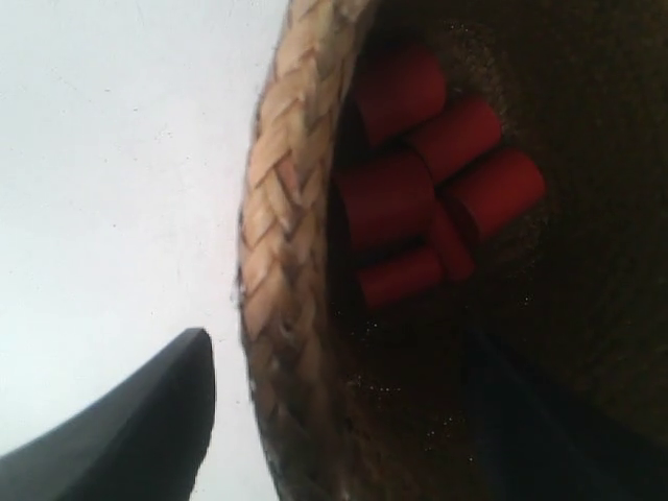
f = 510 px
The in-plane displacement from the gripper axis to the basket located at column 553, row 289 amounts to 138 mm right and 79 mm down.
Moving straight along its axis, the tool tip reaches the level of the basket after 189 mm.
